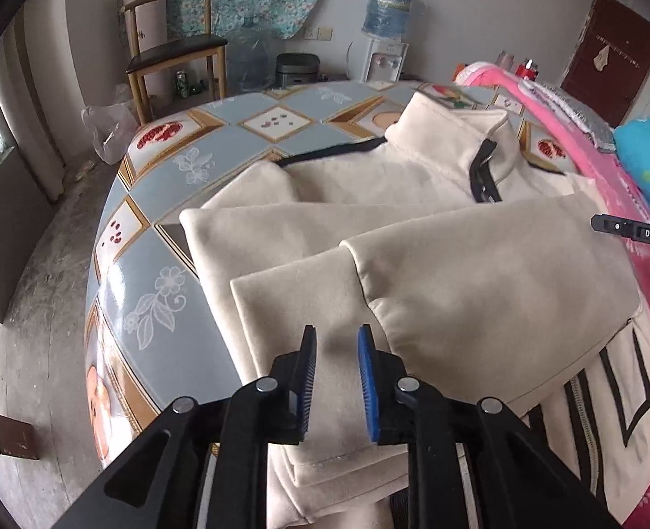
depth at the cream suede-like zip jacket at pixel <380, 191>:
0.218m
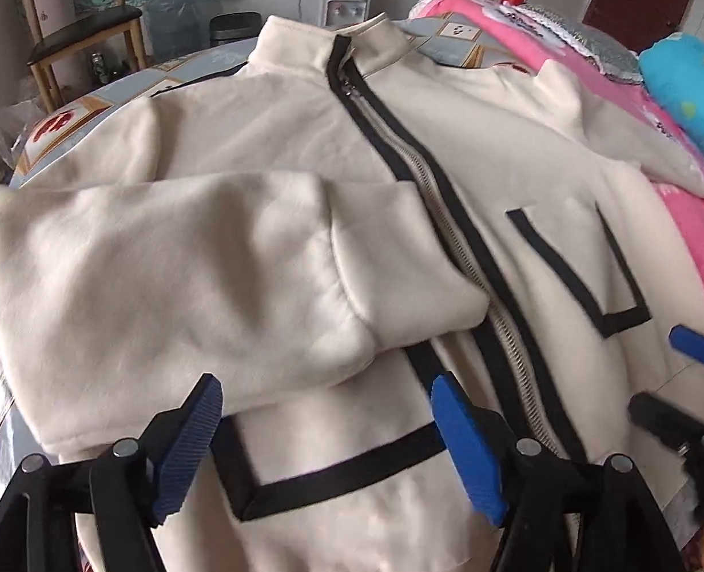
depth at the sleeve at pixel <189, 281>:
0.162m
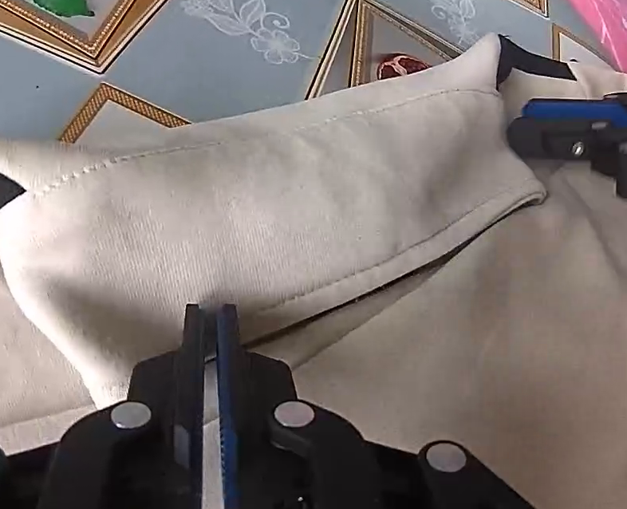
depth at the table at pixel <124, 53>:
0.168m
